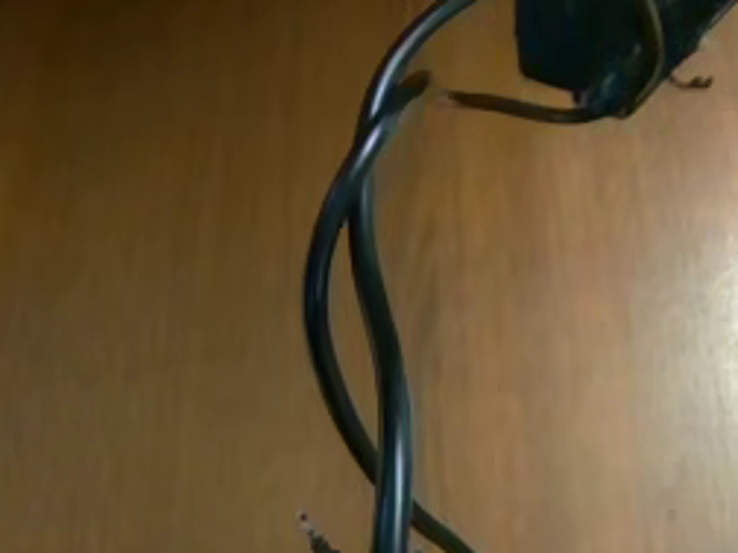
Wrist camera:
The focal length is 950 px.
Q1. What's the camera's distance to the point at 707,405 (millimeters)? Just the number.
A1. 490

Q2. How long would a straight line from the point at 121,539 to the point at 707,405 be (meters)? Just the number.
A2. 0.311

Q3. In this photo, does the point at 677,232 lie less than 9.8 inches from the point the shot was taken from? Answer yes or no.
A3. No

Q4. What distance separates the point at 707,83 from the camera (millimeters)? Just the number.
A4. 605

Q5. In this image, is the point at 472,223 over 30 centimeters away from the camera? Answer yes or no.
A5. Yes

